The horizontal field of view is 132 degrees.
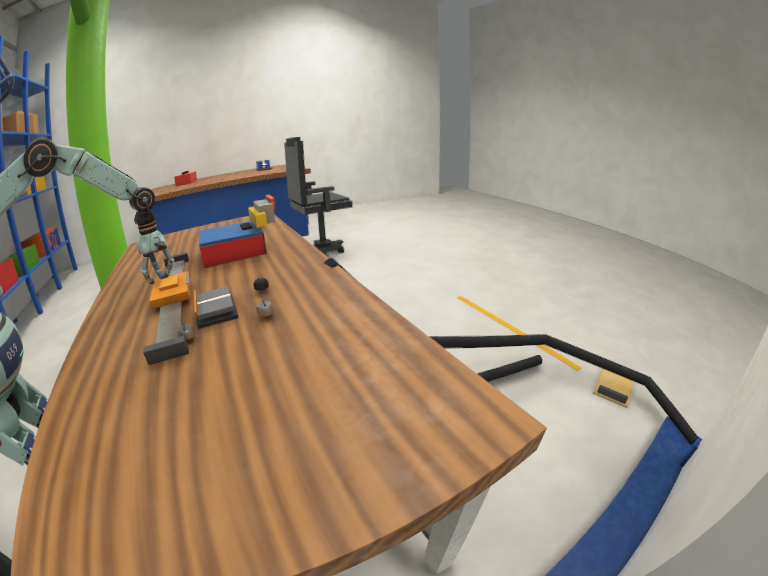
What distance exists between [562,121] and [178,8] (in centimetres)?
638.5

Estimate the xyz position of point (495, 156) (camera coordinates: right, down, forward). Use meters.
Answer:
(2.301, -2.713, 6.230)

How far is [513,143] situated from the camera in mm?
5737

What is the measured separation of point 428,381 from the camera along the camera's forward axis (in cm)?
55.9

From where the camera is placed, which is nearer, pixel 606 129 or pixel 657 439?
pixel 657 439

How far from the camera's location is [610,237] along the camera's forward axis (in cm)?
407.0

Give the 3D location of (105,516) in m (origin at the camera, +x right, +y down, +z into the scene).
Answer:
(-0.384, 0.315, 0.263)

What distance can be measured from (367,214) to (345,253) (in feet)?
5.724

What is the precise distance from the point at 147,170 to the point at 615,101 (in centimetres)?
707.6

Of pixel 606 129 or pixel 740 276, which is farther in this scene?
pixel 606 129

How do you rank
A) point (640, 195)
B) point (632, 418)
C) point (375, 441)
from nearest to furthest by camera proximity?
point (375, 441) < point (632, 418) < point (640, 195)

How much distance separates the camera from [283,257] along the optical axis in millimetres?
1129

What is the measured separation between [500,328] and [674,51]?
193.33 inches

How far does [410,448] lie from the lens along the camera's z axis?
0.430 m

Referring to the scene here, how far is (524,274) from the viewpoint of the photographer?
2880 mm

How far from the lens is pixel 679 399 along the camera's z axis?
1296 mm

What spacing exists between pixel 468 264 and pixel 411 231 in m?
1.211

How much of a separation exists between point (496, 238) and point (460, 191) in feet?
11.348

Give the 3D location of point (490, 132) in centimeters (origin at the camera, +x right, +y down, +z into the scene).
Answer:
(220.9, -322.5, 613.7)

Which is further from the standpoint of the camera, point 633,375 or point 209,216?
point 209,216

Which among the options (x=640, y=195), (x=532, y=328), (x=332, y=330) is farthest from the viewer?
(x=640, y=195)

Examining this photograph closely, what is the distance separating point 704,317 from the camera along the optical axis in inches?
79.19

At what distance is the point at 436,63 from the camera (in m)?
5.344
